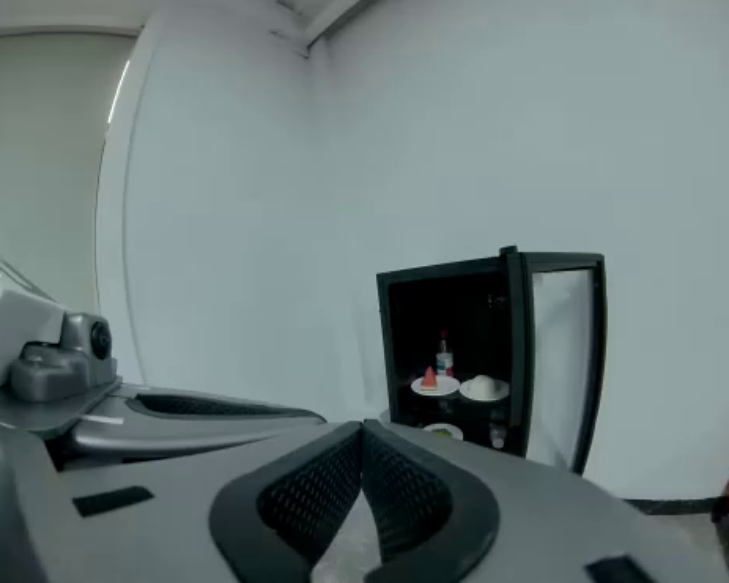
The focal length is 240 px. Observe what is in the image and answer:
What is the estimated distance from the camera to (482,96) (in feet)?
2.380

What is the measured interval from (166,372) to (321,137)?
1.376 m

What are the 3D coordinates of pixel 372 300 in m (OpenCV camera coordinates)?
(0.037, 0.041, 1.117)

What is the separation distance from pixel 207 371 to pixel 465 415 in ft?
3.246

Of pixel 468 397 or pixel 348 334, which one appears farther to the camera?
pixel 348 334

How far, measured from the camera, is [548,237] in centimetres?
66.1

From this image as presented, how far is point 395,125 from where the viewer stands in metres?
0.960

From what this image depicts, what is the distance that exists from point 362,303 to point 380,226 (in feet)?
1.224

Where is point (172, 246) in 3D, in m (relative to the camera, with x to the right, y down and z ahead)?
(-0.668, -0.163, 0.694)

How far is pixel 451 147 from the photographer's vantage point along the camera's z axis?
831 mm

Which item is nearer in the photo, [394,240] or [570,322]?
[570,322]

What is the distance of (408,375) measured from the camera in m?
0.721

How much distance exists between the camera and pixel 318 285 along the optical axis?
116.0cm

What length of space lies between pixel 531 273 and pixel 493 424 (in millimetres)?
548

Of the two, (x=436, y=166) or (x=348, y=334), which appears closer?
(x=436, y=166)

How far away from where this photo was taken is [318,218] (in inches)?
46.41

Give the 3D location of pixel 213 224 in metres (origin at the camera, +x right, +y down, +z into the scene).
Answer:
(-0.573, -0.259, 0.804)

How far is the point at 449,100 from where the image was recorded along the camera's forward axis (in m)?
0.805

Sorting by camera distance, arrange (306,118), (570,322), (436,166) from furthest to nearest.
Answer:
(306,118)
(436,166)
(570,322)

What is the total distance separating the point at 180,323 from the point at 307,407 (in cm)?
68.8

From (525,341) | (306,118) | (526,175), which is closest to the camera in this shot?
(525,341)

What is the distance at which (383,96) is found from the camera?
3.217ft

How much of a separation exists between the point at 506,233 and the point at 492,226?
57 millimetres
